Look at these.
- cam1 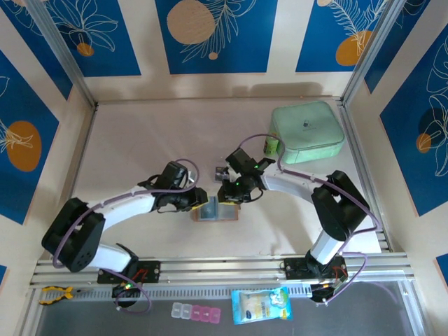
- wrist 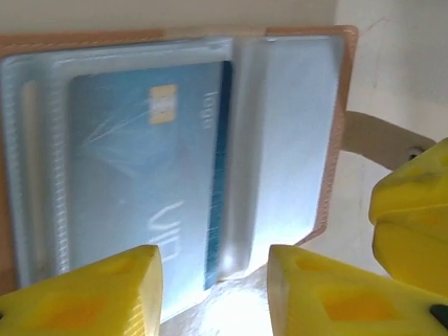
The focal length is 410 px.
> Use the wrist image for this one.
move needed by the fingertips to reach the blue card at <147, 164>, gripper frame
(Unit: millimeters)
19 left, 9 up, 27 forward
